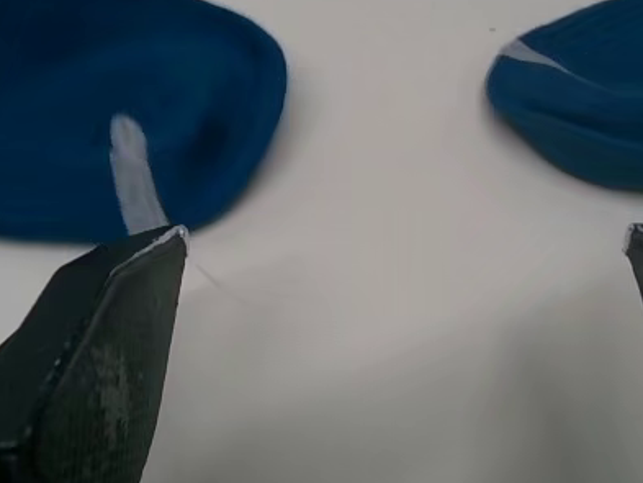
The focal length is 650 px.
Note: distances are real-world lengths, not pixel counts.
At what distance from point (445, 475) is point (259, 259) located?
0.06 metres

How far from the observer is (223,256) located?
13.7 cm

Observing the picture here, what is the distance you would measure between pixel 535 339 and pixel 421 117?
6.7 cm

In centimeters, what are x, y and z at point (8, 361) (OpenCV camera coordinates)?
(-3.0, 1.1, 6.4)

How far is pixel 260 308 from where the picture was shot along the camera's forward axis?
0.428ft

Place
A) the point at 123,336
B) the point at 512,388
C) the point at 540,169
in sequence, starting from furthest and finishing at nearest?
1. the point at 540,169
2. the point at 512,388
3. the point at 123,336

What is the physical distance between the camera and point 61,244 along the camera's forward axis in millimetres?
133

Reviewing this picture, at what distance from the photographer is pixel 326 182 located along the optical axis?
151mm

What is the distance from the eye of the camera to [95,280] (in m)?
0.07

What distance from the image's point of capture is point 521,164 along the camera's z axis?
0.16m

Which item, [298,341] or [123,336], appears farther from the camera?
[298,341]

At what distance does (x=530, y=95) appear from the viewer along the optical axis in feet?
0.53

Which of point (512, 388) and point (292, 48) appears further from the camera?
point (292, 48)

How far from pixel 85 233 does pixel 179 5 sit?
0.230 feet

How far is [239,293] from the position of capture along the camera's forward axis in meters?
0.13

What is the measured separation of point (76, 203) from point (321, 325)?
0.06m

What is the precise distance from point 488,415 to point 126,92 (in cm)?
10.7

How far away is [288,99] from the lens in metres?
0.17

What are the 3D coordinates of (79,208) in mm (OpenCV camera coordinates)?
(-50, -7, 134)

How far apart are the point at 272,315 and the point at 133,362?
0.05 meters

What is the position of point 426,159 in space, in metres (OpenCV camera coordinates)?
(0.026, -0.020, 0.157)

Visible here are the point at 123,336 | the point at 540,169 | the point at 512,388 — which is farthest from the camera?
the point at 540,169

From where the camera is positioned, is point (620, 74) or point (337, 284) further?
point (620, 74)
